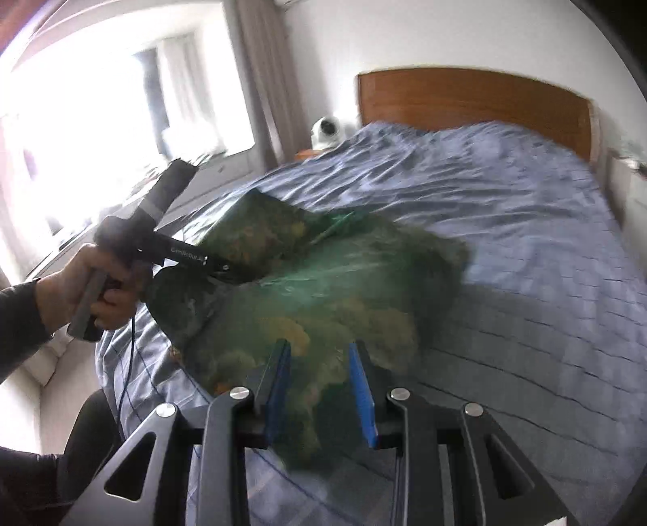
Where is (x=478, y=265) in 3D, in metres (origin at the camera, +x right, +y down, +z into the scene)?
(0.279, -0.026, 0.372)

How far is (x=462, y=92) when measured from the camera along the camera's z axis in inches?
41.22

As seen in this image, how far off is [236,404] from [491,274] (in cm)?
42.7

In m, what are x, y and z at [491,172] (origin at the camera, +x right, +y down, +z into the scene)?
(0.736, -0.463, 0.801)

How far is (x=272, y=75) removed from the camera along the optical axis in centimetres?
162.4

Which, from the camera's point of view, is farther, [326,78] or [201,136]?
[201,136]

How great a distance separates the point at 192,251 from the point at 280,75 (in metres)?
2.347

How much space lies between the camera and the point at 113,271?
155 millimetres

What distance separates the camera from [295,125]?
201.0cm

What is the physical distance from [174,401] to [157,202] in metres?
0.243

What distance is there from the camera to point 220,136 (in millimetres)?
2121

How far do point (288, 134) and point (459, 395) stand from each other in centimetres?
235.4

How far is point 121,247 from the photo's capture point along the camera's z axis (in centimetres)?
15.9

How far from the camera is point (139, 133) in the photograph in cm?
162.5

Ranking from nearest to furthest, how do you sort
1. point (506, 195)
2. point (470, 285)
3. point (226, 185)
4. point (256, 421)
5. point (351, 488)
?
point (256, 421) < point (351, 488) < point (470, 285) < point (506, 195) < point (226, 185)

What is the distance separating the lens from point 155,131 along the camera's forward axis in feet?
5.721

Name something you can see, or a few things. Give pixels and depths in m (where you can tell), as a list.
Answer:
- wooden headboard [476, 101]: 1.018 m
- bed [525, 250]: 0.375 m
- garment [323, 291]
